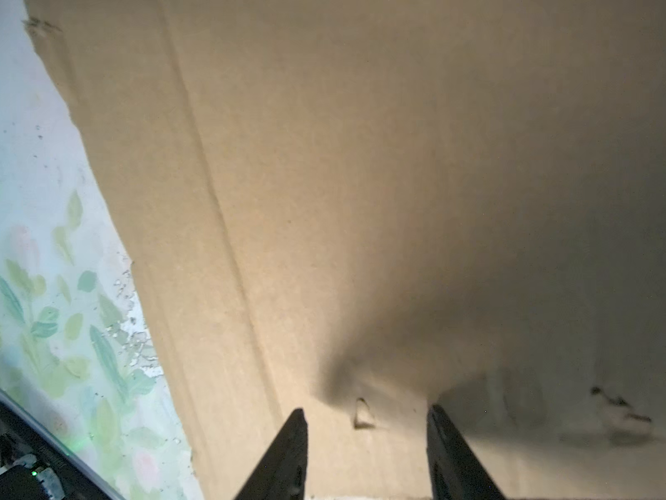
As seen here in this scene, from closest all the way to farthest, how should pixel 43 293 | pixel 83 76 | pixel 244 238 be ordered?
pixel 244 238 → pixel 83 76 → pixel 43 293

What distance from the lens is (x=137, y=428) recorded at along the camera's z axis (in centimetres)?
26.5

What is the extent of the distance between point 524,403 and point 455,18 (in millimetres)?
111

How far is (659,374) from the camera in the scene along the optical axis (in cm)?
7.0

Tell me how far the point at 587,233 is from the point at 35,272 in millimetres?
392

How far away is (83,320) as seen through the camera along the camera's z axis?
26.6cm

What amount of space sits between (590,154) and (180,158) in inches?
5.43

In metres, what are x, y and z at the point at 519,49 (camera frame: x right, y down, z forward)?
(0.050, -0.050, 0.072)

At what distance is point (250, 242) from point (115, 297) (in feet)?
0.642

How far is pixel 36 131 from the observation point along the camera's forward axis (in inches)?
9.57

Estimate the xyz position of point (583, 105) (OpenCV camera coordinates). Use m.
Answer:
(0.066, -0.036, 0.069)

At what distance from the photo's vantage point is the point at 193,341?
137mm

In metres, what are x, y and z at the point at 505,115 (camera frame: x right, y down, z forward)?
(0.048, -0.035, 0.075)

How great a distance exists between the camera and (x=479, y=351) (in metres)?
0.088

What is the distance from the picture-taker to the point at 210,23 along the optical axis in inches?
4.17

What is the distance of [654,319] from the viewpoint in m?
0.069

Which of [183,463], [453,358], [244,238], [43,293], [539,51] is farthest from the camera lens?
[43,293]

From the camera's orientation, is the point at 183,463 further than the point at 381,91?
Yes

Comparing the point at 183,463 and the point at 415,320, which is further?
the point at 183,463

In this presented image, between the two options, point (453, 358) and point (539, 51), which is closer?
point (539, 51)

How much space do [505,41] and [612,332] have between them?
0.083 meters

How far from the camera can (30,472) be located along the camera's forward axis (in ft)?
1.032

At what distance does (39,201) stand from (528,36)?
0.343 m
